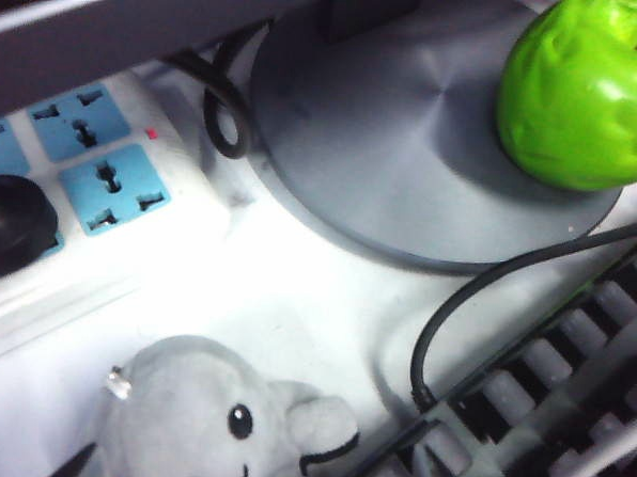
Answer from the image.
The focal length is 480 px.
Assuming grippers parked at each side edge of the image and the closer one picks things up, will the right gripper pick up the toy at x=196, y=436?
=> No.
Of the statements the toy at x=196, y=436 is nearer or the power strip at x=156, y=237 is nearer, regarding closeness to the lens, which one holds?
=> The toy is nearer.
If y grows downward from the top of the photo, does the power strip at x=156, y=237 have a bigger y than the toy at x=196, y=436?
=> No.
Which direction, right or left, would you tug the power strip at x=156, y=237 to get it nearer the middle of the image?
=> Right.
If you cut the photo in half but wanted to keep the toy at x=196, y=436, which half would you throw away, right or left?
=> Right.
